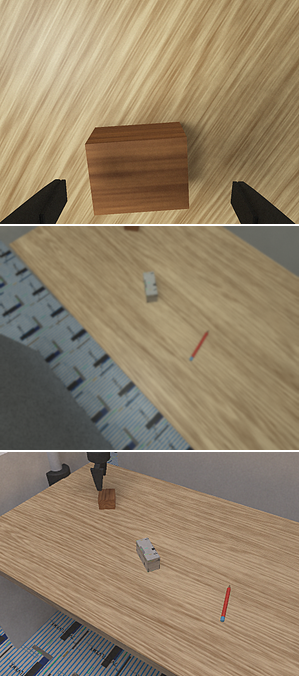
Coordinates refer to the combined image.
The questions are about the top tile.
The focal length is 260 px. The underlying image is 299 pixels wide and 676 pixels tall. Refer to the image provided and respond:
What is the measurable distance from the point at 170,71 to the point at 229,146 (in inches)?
2.79

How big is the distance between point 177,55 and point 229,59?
0.04 meters

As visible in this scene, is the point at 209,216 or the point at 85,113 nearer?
the point at 85,113

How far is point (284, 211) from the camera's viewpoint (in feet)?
0.69

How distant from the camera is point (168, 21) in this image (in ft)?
0.57

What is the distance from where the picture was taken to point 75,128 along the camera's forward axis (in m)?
0.19

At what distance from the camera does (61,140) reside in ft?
0.63

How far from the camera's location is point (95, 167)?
0.526 feet

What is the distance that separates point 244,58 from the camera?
0.592 feet

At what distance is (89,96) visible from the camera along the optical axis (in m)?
0.18

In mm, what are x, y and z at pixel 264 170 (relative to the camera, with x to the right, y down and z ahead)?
(87, 44, 200)

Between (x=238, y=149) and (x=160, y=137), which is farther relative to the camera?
(x=238, y=149)

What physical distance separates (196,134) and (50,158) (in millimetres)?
108

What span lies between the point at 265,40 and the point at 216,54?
35 mm

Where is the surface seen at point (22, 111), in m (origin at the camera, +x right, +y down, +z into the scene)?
(-0.089, 0.000, 0.186)

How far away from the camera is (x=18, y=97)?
0.602 feet

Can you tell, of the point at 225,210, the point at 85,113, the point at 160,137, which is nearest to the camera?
the point at 160,137

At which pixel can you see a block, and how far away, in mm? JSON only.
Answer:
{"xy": [138, 168], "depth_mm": 161}
